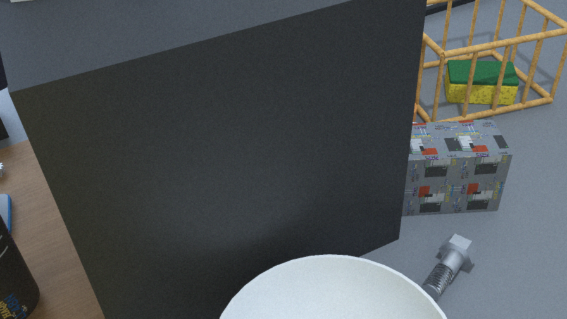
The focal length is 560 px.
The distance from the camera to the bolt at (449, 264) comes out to 53.5 cm.
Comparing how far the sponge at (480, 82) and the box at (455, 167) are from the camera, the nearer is the box.
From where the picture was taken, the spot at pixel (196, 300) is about 49.9 cm away.
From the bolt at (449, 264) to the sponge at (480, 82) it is 32.5 cm.
